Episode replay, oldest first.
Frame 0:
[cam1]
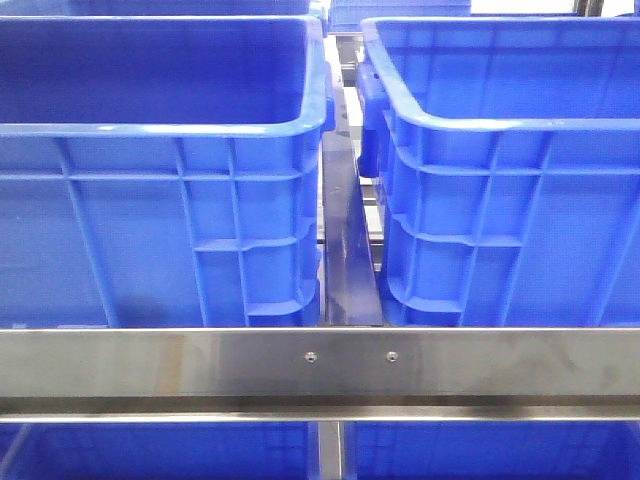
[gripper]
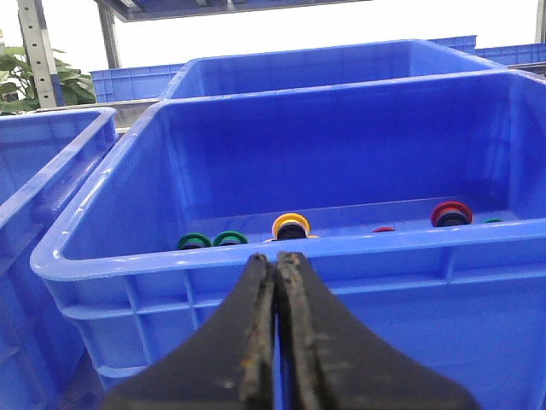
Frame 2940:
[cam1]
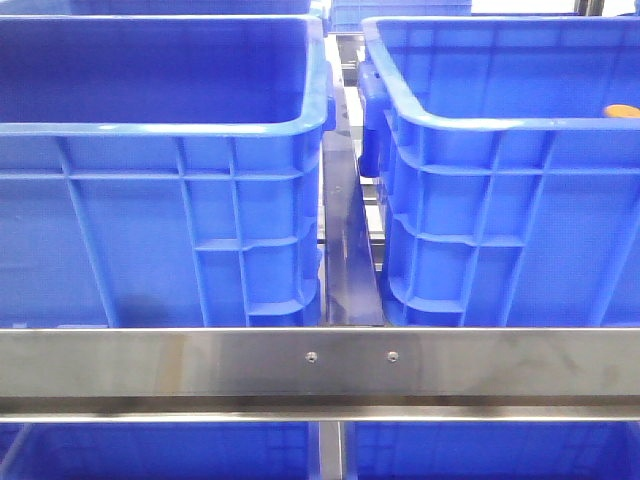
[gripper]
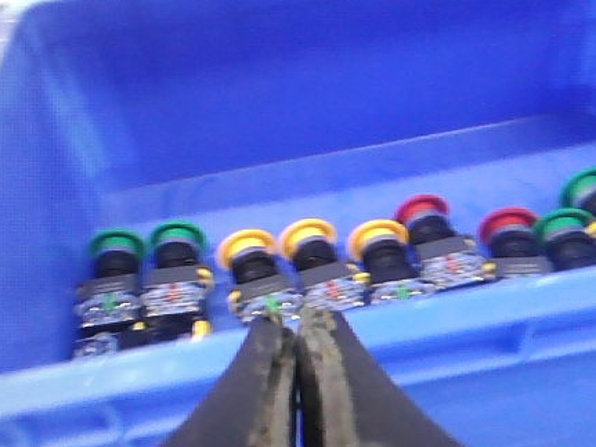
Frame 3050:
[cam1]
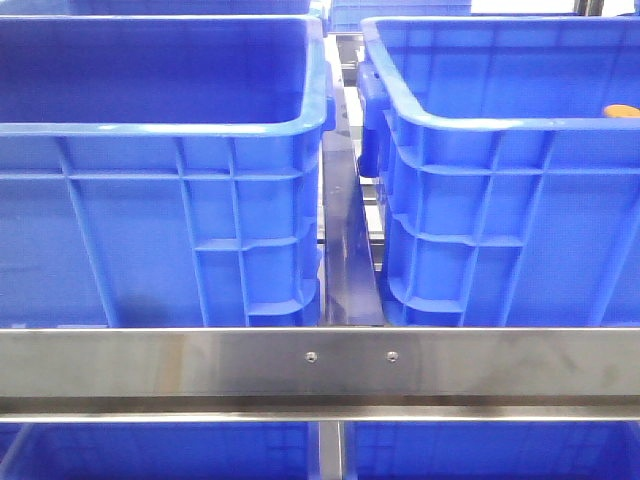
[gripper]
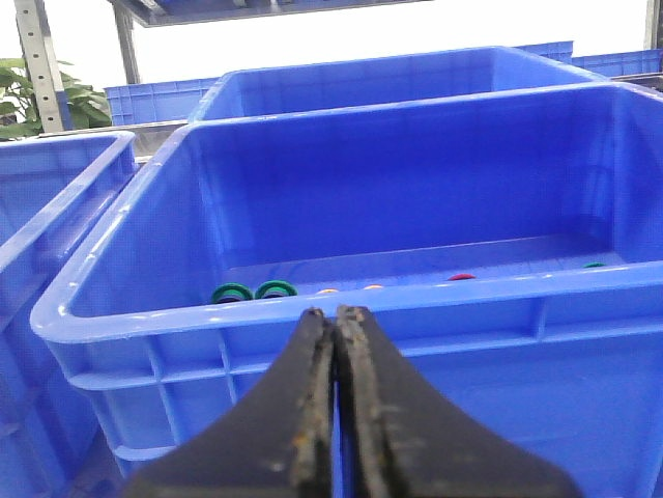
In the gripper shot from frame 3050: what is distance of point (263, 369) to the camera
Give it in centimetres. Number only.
21.6

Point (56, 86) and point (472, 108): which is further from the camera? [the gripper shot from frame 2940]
point (472, 108)

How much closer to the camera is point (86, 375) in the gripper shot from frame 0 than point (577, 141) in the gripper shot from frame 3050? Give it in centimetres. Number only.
17.7

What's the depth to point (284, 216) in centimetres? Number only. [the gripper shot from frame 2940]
49.1

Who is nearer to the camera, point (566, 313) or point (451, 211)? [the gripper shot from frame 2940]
point (566, 313)

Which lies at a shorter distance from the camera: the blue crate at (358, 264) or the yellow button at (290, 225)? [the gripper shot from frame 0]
blue crate

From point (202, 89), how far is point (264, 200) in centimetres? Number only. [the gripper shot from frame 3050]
102.2

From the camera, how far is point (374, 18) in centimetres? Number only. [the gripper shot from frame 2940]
46.8

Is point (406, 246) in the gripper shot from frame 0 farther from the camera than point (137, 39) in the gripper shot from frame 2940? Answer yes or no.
No.

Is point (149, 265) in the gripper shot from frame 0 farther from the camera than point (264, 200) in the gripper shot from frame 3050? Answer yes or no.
No.

